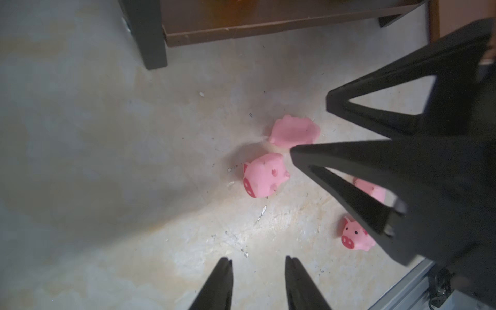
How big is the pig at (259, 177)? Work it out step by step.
True span ≈ 3.9 cm
Edge pixels: (243, 184), (285, 168)
Span in pixels = √((285 - 243)² + (184 - 168)²) = 45 px
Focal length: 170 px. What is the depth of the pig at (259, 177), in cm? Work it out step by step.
Depth = focal length × true span / span in pixels = 170 × 3.9 / 45 = 14.7 cm
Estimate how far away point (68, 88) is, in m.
0.110
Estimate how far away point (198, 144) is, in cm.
14.4
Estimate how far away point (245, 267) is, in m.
0.166
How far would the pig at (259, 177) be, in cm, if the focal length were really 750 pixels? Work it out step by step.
Depth = focal length × true span / span in pixels = 750 × 3.9 / 45 = 65.0 cm
